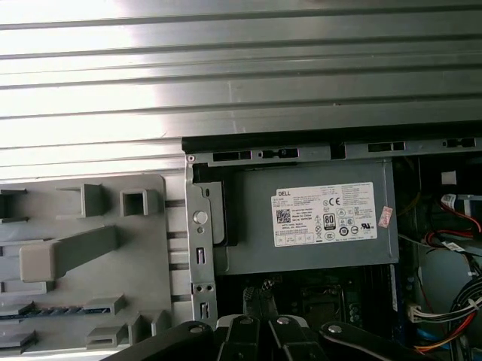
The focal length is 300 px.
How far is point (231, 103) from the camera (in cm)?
38.1
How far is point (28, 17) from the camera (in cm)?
38.3
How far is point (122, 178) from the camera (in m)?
0.371
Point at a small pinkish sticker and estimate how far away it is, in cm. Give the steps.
Location: (384, 222)
Endpoints: (382, 226), (388, 208)
Span in the image = sqrt((388 - 382)**2 + (226 - 208)**2) = 19 px
True span ~ 1.5 cm
Depth = focal length * true span / span in the image = 300 * 1.5 / 19 = 23.7 cm
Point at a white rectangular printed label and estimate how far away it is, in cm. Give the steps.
Location: (320, 214)
Endpoints: (273, 218), (374, 210)
Span in the image = sqrt((374 - 273)**2 + (218 - 210)**2) = 101 px
True span ~ 7.6 cm
Depth = focal length * true span / span in the image = 300 * 7.6 / 101 = 22.6 cm
